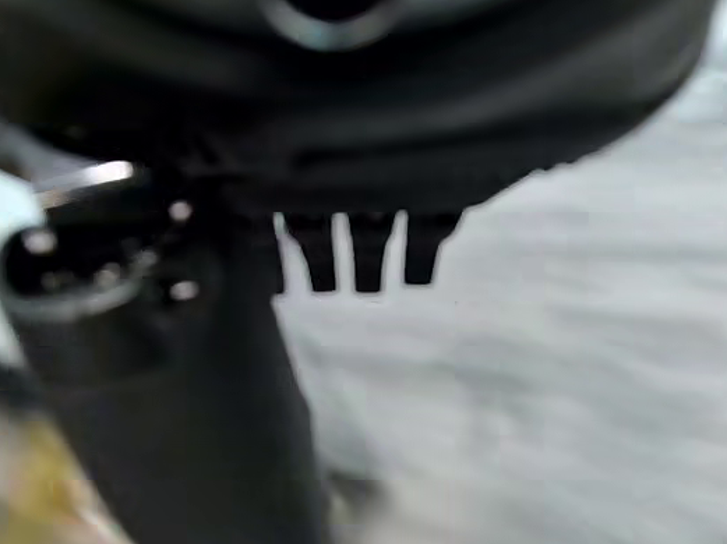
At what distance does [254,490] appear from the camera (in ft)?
0.271

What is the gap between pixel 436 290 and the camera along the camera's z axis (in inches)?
26.30

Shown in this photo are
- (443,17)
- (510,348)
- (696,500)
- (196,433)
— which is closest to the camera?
(443,17)

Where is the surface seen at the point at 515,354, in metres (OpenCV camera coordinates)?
(0.208, 0.114, 0.568)

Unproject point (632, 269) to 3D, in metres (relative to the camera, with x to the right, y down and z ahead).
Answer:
(0.347, -0.002, 0.543)

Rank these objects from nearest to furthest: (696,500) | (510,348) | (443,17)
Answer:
(443,17)
(696,500)
(510,348)

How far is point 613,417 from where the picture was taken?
1.597 ft

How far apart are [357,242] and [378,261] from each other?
0.040 ft

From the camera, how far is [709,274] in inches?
19.70

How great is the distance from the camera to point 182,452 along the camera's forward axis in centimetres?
7.2

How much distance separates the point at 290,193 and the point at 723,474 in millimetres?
565

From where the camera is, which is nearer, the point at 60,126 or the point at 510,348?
the point at 60,126

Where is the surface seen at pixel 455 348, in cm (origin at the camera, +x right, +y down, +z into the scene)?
(13.6, 11.2, 61.3)

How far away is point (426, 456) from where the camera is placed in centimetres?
57.0

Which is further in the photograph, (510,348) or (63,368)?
(510,348)

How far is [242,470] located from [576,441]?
52.7 cm

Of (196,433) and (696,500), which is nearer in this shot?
(196,433)

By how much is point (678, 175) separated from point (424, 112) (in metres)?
0.666

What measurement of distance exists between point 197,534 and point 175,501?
12 millimetres

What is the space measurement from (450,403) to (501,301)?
0.539ft

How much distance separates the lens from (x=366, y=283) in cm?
12.4

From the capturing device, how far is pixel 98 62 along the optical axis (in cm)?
4.6

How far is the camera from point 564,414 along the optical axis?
51.1 centimetres
